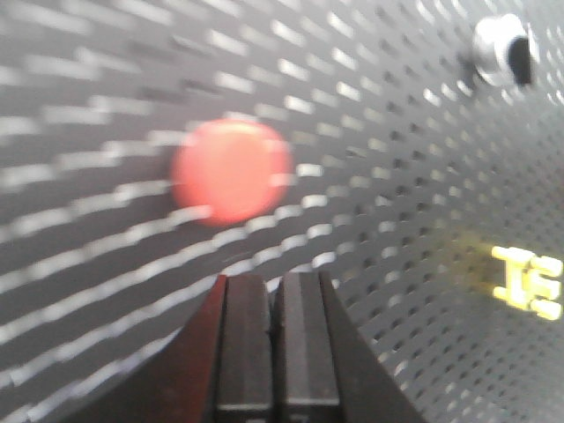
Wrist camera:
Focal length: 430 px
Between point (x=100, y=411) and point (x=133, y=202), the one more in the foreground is point (x=100, y=411).
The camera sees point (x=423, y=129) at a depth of 25.2 centimeters.
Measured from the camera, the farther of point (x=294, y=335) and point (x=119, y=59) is point (x=119, y=59).
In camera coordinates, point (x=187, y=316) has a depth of 18.1 centimeters.
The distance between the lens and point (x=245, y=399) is 7.3 centimeters.
